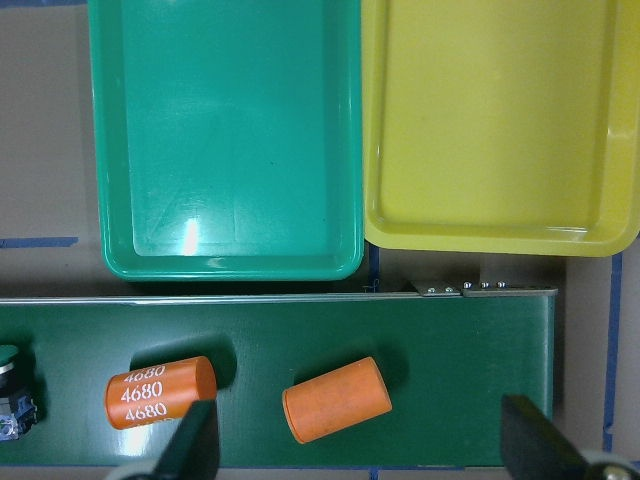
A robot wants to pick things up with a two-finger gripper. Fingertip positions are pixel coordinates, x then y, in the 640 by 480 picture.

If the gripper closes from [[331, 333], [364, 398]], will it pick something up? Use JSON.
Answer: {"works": false, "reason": "finger_hits_object"}

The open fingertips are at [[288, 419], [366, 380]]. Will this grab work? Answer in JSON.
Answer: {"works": false, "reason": "finger_hits_object"}

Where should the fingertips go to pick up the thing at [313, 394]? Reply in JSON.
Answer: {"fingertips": [[322, 360], [351, 431]]}

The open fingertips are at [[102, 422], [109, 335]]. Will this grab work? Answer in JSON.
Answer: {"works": false, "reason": "slips"}

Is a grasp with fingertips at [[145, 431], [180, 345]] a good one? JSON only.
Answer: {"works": true}

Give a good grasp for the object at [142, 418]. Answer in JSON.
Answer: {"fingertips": [[153, 352], [174, 424]]}

